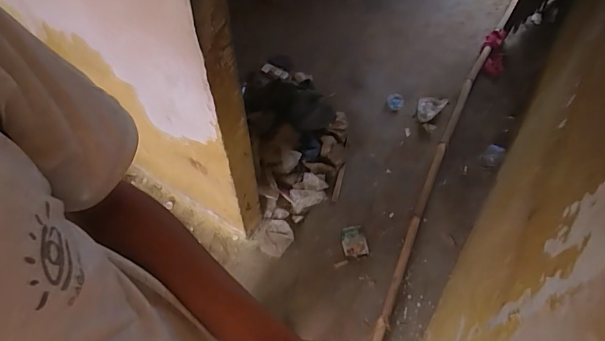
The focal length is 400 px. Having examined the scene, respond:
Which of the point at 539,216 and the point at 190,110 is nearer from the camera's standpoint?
the point at 539,216

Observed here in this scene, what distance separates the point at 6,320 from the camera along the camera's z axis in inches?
7.84

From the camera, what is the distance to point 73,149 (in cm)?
28.3

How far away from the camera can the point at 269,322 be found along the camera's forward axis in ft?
1.32

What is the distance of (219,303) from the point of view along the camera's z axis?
0.41m

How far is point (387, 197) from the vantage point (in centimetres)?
163.4

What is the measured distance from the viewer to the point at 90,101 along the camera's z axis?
0.32 m

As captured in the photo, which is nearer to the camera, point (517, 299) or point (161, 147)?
point (517, 299)

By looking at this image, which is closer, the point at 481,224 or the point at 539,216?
the point at 539,216

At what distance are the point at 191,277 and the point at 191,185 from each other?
0.98 m

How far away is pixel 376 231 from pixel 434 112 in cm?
62.9

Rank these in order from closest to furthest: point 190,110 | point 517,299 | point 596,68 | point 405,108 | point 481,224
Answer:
point 517,299 → point 190,110 → point 596,68 → point 481,224 → point 405,108

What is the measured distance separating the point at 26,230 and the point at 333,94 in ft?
5.61

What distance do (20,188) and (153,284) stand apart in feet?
0.65

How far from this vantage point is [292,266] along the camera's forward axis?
4.956ft

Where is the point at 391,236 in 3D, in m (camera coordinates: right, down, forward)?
(0.343, 0.252, 1.541)

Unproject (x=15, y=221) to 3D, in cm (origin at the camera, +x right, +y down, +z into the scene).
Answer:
(-15.2, 2.7, 21.3)

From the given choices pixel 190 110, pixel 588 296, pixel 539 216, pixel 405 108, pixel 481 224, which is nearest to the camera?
pixel 588 296

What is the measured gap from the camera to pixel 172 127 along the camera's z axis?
1.09 metres

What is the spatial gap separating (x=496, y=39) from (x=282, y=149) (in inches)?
49.37

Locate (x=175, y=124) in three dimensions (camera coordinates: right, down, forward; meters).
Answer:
(-0.338, -0.122, 1.067)

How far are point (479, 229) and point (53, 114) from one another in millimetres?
1389

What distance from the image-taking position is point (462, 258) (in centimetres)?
138.6
